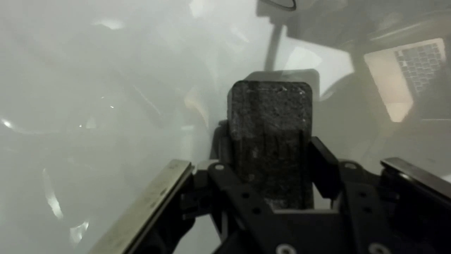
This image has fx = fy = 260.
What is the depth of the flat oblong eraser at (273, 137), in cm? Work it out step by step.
Physical size: about 5.0 cm
Endpoints: (230, 136), (310, 139)
Size in the image = sqrt((310 - 230)^2 + (139 - 136)^2) = 80 px
Depth = focal length * physical size / size in the image = 260 * 5.0 / 80 = 16.2 cm
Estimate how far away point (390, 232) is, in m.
0.076
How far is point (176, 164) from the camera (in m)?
0.121
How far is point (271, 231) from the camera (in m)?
0.075
